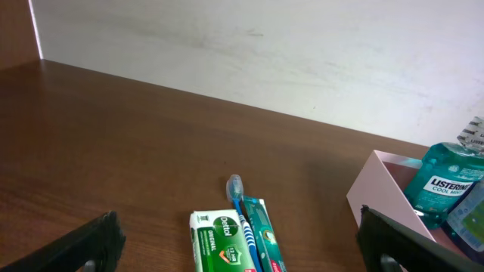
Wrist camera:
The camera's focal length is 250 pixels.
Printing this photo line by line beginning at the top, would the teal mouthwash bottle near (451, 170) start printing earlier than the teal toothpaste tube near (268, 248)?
yes
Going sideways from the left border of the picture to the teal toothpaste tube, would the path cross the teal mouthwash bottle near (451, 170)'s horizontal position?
no
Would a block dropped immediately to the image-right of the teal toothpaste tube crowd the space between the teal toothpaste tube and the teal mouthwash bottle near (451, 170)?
yes
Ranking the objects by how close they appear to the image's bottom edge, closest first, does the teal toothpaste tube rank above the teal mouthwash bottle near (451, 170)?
yes
